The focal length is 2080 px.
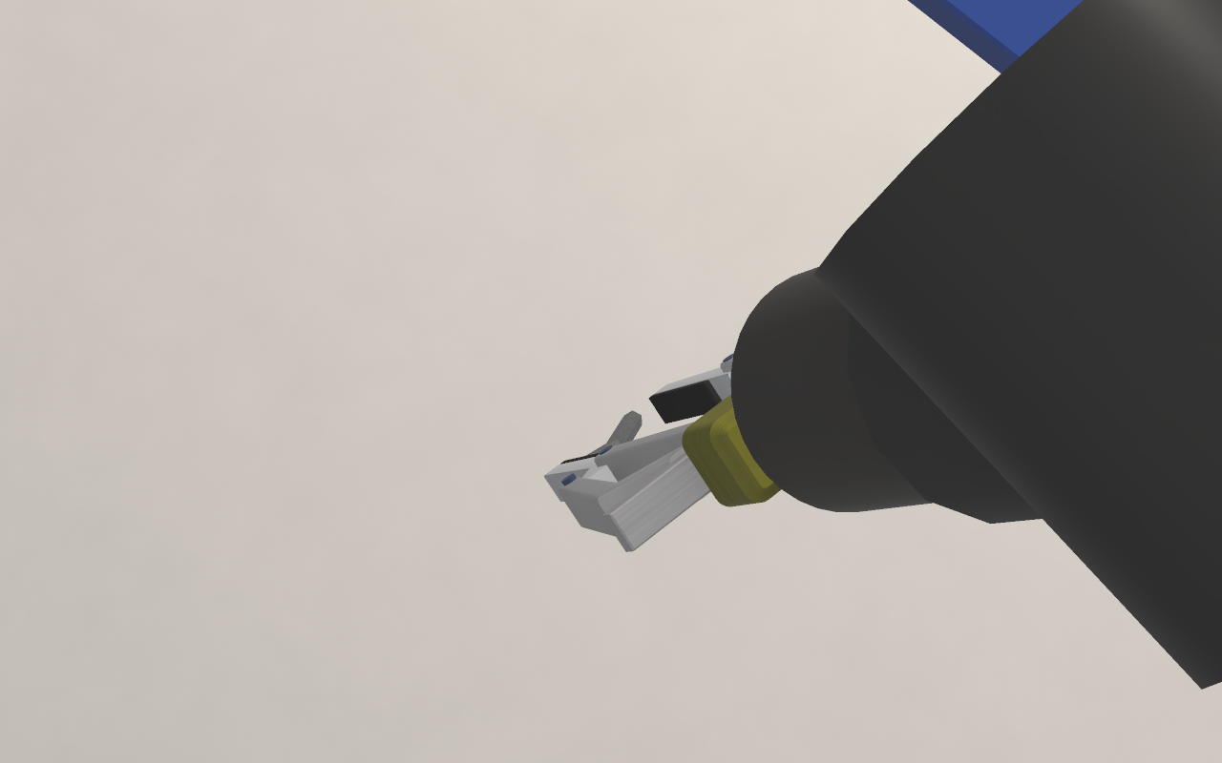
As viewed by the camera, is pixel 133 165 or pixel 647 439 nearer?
pixel 647 439

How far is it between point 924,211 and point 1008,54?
644 mm

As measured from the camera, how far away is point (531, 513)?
158.2 centimetres

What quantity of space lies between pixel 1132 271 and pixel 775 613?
1220 mm

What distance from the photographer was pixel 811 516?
62.27 inches

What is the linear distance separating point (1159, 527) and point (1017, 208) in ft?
0.21

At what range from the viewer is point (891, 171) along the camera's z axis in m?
1.62

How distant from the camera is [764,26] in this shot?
1.64m

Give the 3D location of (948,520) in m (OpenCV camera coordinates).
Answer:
(0.256, 0.105, 1.581)

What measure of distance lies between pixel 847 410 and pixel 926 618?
112.0cm

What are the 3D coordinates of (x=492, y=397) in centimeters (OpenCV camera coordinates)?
(-9.1, 1.2, 159.6)

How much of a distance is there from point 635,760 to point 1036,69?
123.4cm

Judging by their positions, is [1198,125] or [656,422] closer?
[1198,125]

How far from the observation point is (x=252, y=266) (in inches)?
63.45

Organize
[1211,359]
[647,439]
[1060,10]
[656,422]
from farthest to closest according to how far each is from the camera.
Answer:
[656,422]
[1060,10]
[647,439]
[1211,359]

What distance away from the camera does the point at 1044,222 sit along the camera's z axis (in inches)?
14.56

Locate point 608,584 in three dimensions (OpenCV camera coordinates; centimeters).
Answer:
(-0.2, 15.3, 157.4)

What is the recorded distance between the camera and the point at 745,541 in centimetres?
157.9

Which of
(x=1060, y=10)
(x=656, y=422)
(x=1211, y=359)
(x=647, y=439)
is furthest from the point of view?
(x=656, y=422)

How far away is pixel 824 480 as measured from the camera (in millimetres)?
510

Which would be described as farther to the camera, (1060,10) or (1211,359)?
(1060,10)

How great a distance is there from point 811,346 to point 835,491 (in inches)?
1.67

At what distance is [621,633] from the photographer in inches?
61.72
